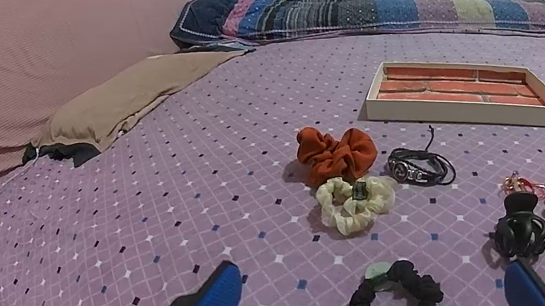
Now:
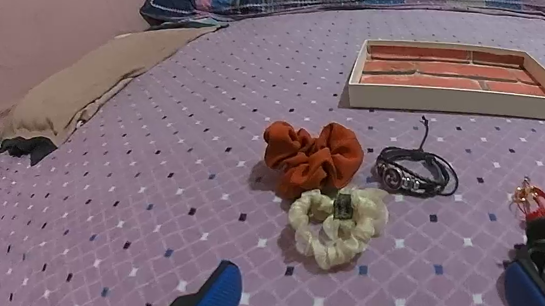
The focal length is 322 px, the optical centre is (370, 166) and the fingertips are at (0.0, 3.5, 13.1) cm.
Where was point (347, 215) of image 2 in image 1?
[363, 197]
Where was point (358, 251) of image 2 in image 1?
[370, 219]
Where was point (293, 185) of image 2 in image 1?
[320, 175]
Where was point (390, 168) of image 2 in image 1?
[399, 163]
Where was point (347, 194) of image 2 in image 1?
[363, 182]
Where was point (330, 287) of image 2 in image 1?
[348, 248]
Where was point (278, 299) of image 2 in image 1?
[306, 258]
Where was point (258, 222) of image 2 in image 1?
[291, 205]
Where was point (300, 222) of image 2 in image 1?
[325, 198]
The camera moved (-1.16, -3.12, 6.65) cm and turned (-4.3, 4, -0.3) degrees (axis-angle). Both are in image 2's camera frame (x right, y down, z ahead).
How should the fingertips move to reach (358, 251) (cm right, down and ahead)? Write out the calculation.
Same point in image 1: (370, 219)
Lens distortion: small
Without the rotation = (370, 219) rotated by (4.3, -4, 0.3) degrees = (347, 194)
Shift in y = 194 - 251 = -57 px
Pixels from centre = 194 - 166 = 28 px
Depth = (focal length × move down - pixels from centre × move ahead) / shift = (322 × (-3.12) - 28 × 6.65) / (-57) = (-1004.64 - 186.2) / (-57) = -1190.84 / (-57) = 20.9 cm
Right of the camera = (x - centre x) × depth / focal length = (358 - 370) × 20.9 / 322 = -0.8 cm
Down from the camera = (y - centre y) × depth / focal length = (251 - 166) × 20.9 / 322 = 5.5 cm
From the fingertips = (right, down, depth) - fingertips = (-0.8, 5.5, 20.9) - (0.0, 3.5, 13.1) = (-0.8, 2.0, 7.8) cm
If I closed now, would that point be between the fingertips? no
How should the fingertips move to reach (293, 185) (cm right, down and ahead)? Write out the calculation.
Same point in image 1: (320, 175)
Lens distortion: small
Without the rotation = (320, 175) rotated by (4.3, -4, 0.3) degrees = (297, 150)
Shift in y = 150 - 185 = -35 px
Pixels from centre = 150 - 166 = -16 px
Depth = (focal length × move down - pixels from centre × move ahead) / shift = (322 × (-3.12) - (-16) × 6.65) / (-35) = (-1004.64 - (-106.4)) / (-35) = -898.24 / (-35) = 25.7 cm
Right of the camera = (x - centre x) × depth / focal length = (293 - 370) × 25.7 / 322 = -6.1 cm
Down from the camera = (y - centre y) × depth / focal length = (185 - 166) × 25.7 / 322 = 1.5 cm
From the fingertips = (right, down, depth) - fingertips = (-6.1, 1.5, 25.7) - (0.0, 3.5, 13.1) = (-6.1, -2.0, 12.6) cm
If I closed now, would that point be between the fingertips? no
